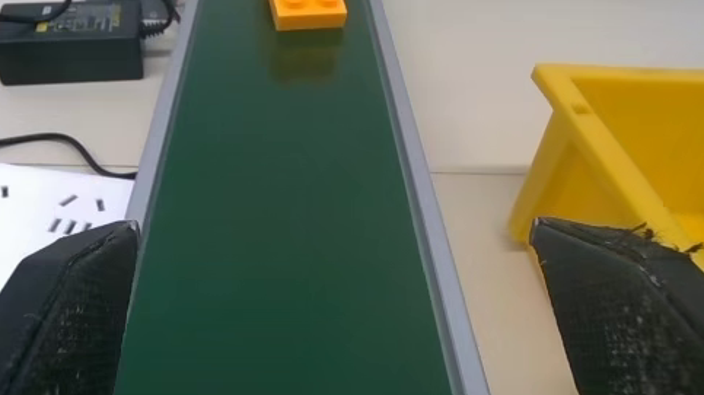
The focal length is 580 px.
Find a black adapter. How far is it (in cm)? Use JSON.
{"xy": [91, 44], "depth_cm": 34.5}
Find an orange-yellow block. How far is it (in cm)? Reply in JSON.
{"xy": [298, 9], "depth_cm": 26.5}
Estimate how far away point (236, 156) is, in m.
0.199
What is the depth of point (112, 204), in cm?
24.5
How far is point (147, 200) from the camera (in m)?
0.179
